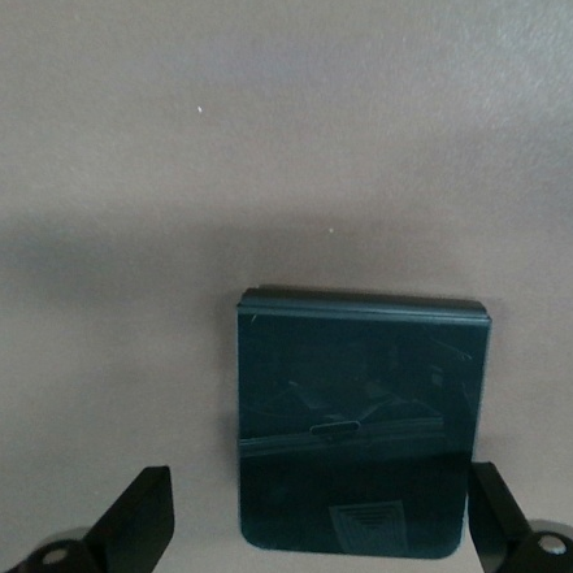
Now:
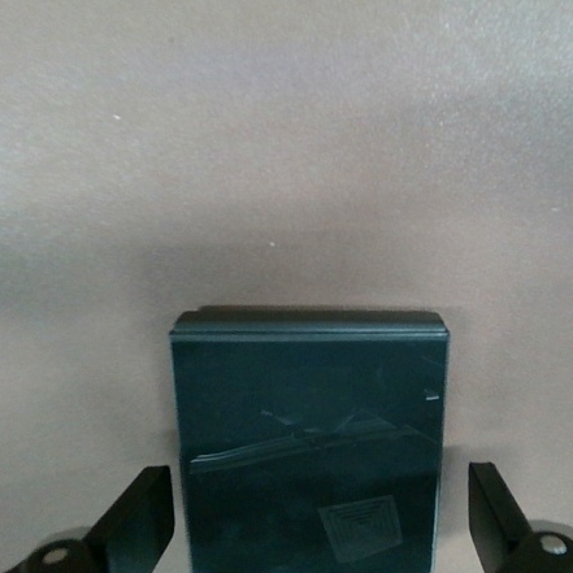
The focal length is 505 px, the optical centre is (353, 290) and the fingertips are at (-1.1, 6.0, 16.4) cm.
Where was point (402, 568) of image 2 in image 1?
[433, 538]
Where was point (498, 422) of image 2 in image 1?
[530, 410]
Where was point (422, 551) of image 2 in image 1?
[453, 523]
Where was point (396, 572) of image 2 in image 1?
[427, 542]
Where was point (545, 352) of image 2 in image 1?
out of view
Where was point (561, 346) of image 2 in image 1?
out of view
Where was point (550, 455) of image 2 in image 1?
out of view
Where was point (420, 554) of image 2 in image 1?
[450, 526]
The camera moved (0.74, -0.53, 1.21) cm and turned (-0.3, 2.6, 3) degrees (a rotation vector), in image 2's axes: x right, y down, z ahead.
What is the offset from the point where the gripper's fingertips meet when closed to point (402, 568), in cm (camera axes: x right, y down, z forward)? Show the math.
Same point in image 1: (433, 538)
Lens distortion: small
With the camera's turn undone = (433, 538) rotated by (0.3, -2.6, -3) degrees = (422, 529)
Disparity in y = 529 − 568 = -39 px
Pixels from centre = 529 − 290 = 239 px
Depth = (focal length × move down − pixels from centre × move ahead) / disparity = (505 × (-0.53) − 239 × 1.21) / (-39) = (-267.65 − 289.19) / (-39) = -556.84 / (-39) = 14.3 cm
Right of the camera = (x − centre x) × depth / focal length = (402 − 353) × 14.3 / 505 = 1.4 cm
Down from the camera = (y − centre y) × depth / focal length = (568 − 290) × 14.3 / 505 = 7.9 cm
From the fingertips = (right, down, depth) − fingertips = (1.4, 7.9, 14.3) − (-1.1, 6.0, 16.4) = (2.5, 1.9, -2.1) cm
If I closed now, would that point be between the fingertips? maybe
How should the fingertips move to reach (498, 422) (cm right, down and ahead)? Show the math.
Same point in image 1: (530, 410)
Lens distortion: small
With the camera's turn undone = (530, 410) rotated by (0.3, -2.6, -3) degrees = (510, 397)
Disparity in y = 397 − 422 = -25 px
Pixels from centre = 397 − 290 = 107 px
Depth = (focal length × move down − pixels from centre × move ahead) / disparity = (505 × (-0.53) − 107 × 1.21) / (-25) = (-267.65 − 129.47) / (-25) = -397.12 / (-25) = 15.9 cm
Right of the camera = (x − centre x) × depth / focal length = (498 − 353) × 15.9 / 505 = 4.6 cm
Down from the camera = (y − centre y) × depth / focal length = (422 − 290) × 15.9 / 505 = 4.2 cm
From the fingertips = (right, down, depth) − fingertips = (4.6, 4.2, 15.9) − (-1.1, 6.0, 16.4) = (5.7, -1.8, -0.5) cm
If I closed now, would that point be between the fingertips? no
